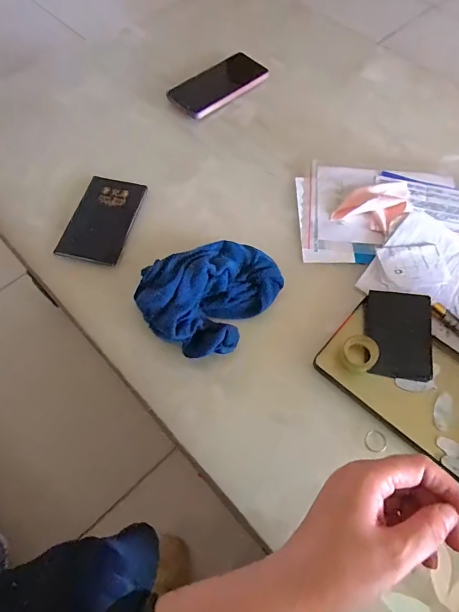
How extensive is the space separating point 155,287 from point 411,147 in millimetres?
430

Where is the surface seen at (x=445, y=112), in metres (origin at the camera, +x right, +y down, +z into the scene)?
(0.327, -0.292, 0.599)

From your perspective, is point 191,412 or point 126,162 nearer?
point 191,412

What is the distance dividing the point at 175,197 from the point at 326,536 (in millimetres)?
421

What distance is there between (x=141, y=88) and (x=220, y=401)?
20.07 inches

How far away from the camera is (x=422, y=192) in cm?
53.7

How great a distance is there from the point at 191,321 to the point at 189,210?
0.175 meters

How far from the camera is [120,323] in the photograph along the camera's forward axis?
452 millimetres

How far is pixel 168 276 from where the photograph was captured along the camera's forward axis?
43.1 centimetres

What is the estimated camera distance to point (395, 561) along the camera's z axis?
0.219m

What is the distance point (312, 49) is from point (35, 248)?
546 mm

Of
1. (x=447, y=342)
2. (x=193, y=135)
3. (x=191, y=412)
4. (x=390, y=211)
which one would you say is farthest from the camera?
(x=193, y=135)

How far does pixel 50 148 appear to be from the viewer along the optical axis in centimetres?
59.4

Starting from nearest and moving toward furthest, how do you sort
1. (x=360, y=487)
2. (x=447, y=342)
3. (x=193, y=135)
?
1. (x=360, y=487)
2. (x=447, y=342)
3. (x=193, y=135)

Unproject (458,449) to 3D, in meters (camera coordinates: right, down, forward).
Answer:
(0.227, 0.143, 0.393)

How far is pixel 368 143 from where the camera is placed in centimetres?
58.2

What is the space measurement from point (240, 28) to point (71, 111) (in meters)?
0.319

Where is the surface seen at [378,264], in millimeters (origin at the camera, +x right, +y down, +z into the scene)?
(180, -50, 476)

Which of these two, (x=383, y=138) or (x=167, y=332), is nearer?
(x=167, y=332)

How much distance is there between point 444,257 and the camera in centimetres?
48.3

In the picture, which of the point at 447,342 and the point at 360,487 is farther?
the point at 447,342

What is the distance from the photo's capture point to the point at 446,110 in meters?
0.600

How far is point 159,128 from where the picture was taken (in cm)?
58.6
